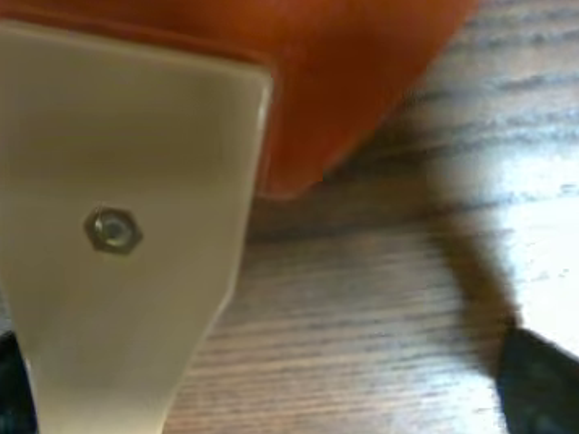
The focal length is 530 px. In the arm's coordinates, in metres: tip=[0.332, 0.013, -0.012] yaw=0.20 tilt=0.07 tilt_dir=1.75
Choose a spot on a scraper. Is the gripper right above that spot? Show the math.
Scraper: at (158, 65)
Where the gripper would land: (265, 346)
Offset right in the picture ≈ -0.012 m
Offset up in the picture ≈ 0.055 m
Picture right, in the arm's axes = (cos(yaw), sin(yaw)) = (cos(0.20), sin(0.20)) = (0.980, 0.199)
Picture up, in the arm's axes = (-sin(yaw), cos(yaw)) = (-0.199, 0.980)
Move = offset right × picture right + offset up × picture up = -0.012 × (0.980, 0.199) + 0.055 × (-0.199, 0.980) = (-0.023, 0.052) m
Goal = tip + move = (0.332, 0.013) + (-0.023, 0.052) = (0.309, 0.065) m
Distance to move = √((-0.023)² + 0.052²) = 0.057 m
Lined up (within 0.02 m)? 0.057 ≥ 0.02, so no
